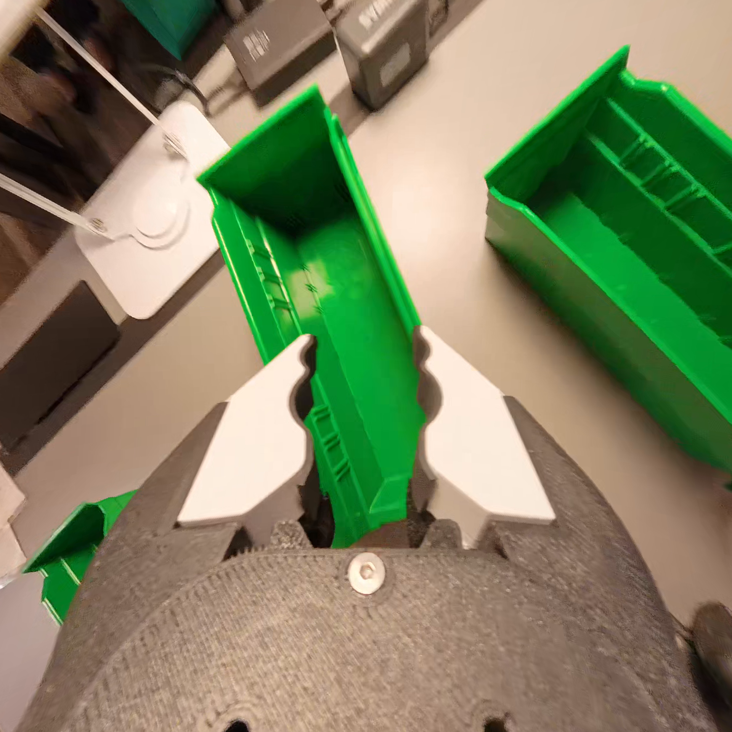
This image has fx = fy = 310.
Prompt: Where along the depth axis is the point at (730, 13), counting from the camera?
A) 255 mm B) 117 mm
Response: A)

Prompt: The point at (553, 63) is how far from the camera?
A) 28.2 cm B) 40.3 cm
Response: A)

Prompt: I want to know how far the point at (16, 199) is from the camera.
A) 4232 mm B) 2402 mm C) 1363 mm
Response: C)

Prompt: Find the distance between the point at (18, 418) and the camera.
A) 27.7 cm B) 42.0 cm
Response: B)

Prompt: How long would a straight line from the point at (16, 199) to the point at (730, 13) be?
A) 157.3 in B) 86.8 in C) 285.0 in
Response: B)

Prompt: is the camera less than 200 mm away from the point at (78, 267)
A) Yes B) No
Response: B)

